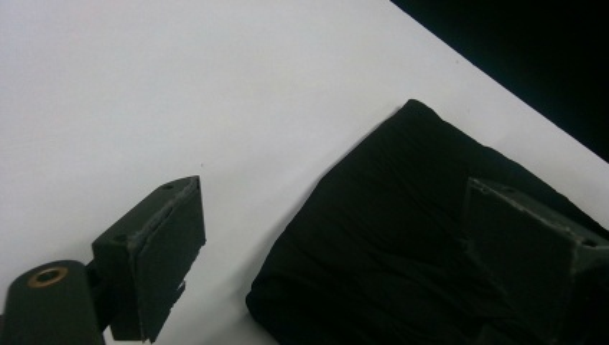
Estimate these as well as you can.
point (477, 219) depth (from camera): 0.084 metres
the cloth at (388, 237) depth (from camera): 0.174 metres
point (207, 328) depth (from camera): 0.117 metres
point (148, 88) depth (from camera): 0.184 metres
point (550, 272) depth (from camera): 0.061 metres
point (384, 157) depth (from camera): 0.215 metres
